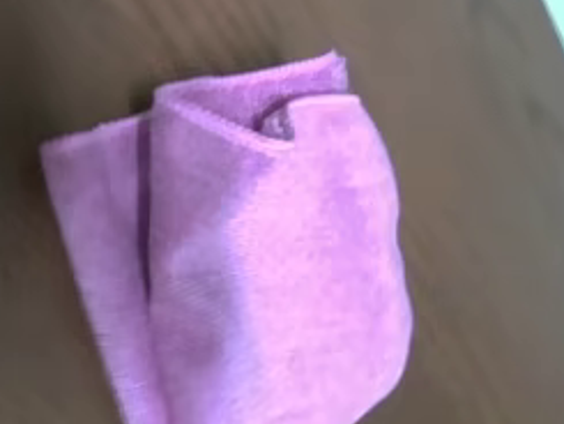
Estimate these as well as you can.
Question: Tell me the distance from the camera to point (72,97). (in cm) Answer in JSON.
Answer: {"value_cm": 25.0}

Question: Work out how far point (58,35) is from the camera's viewpoint. (in cm) Answer in JSON.
Answer: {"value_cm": 24.7}

Question: Need depth of point (555,256) from the camera. (in cm) Answer in JSON.
Answer: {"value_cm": 56.0}

Question: Give the 3D distance separating point (58,35) and point (353,120). (in cm) Answer in JSON.
Answer: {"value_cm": 10.5}

Question: For this image, determine the depth of point (353,120). (in cm) Answer in JSON.
Answer: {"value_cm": 27.5}

